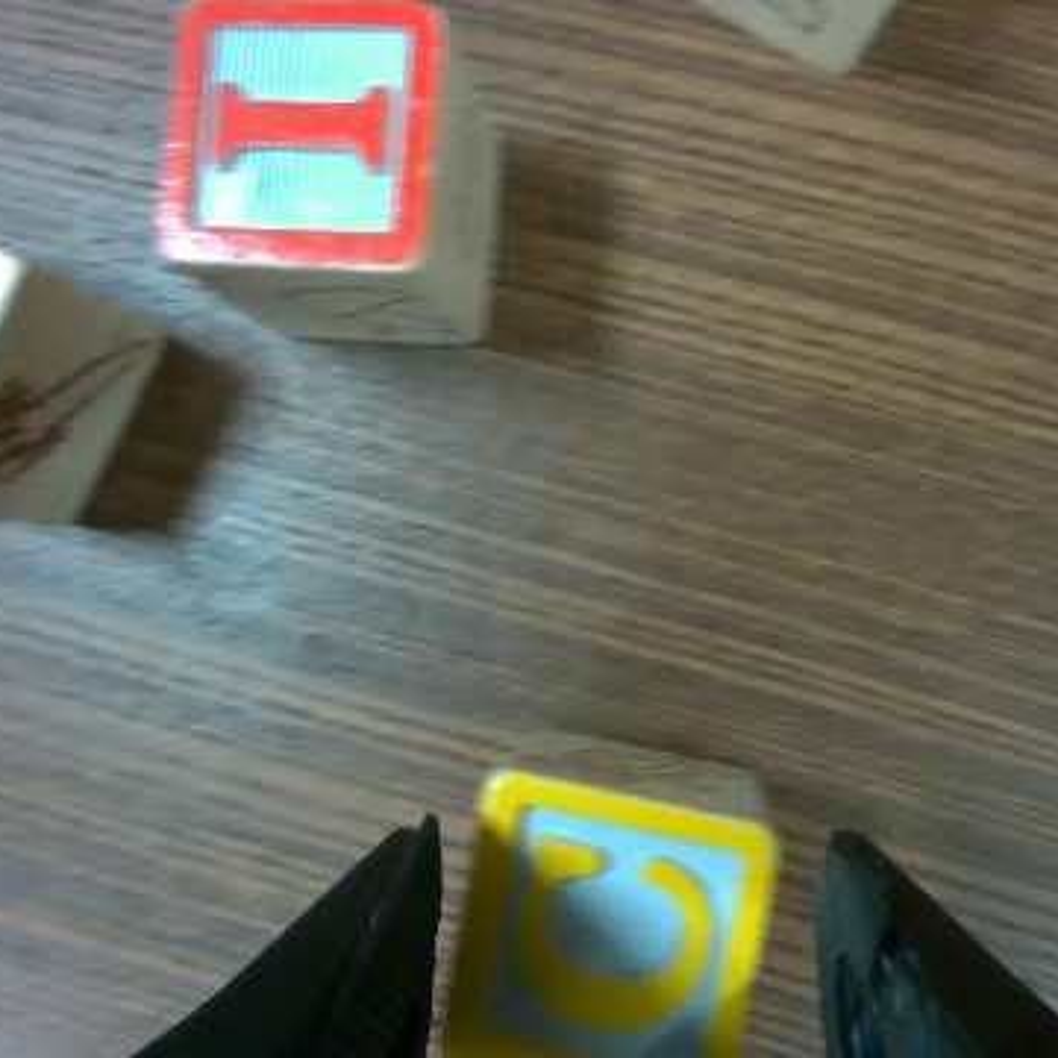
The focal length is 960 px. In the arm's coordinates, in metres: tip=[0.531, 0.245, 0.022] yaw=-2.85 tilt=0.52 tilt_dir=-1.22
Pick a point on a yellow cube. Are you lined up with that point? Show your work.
Yellow cube: at (621, 894)
Going straight down, the gripper lands at: (626, 875)
Gap right in the picture: about 0.000 m
Gap up in the picture: about 0.000 m
Picture right, in the arm's axes = (cos(yaw), sin(yaw)) = (cos(-2.85), sin(-2.85)) = (-0.958, -0.287)
Picture up, in the arm's axes = (-sin(yaw), cos(yaw)) = (0.287, -0.958)
Move = gap right * picture right + gap up * picture up = 0.000 * (-0.958, -0.287) + 0.000 * (0.287, -0.958) = (0.000, 0.000) m
Goal = tip + move = (0.531, 0.245) + (0.000, 0.000) = (0.531, 0.245) m
Length of the move = sqrt(0.000^2 + 0.000^2) = 0.000 m
Lined up (within 0.02 m)? 0.000 < 0.02, so yes
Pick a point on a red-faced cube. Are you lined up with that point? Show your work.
Red-faced cube: at (327, 216)
Going straight down, the gripper lands at: (626, 875)
Gap right in the picture: about -0.032 m
Gap up in the picture: about 0.068 m
Picture right, in the arm's axes = (cos(yaw), sin(yaw)) = (cos(-2.85), sin(-2.85)) = (-0.958, -0.287)
Picture up, in the arm's axes = (-sin(yaw), cos(yaw)) = (0.287, -0.958)
Move = gap right * picture right + gap up * picture up = -0.032 * (-0.958, -0.287) + 0.068 * (0.287, -0.958) = (0.050, -0.056) m
Goal = tip + move = (0.531, 0.245) + (0.050, -0.056) = (0.581, 0.189) m
Length of the move = sqrt(0.050^2 + (-0.056)^2) = 0.075 m
Lined up (within 0.02 m)? 0.075 >= 0.02, so no
